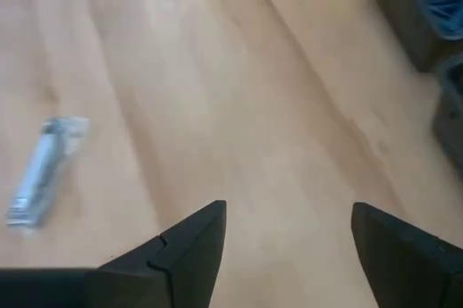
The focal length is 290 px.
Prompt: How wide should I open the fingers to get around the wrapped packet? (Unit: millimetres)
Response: Approximately 23 millimeters

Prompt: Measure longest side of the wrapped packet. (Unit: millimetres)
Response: Approximately 83 millimeters

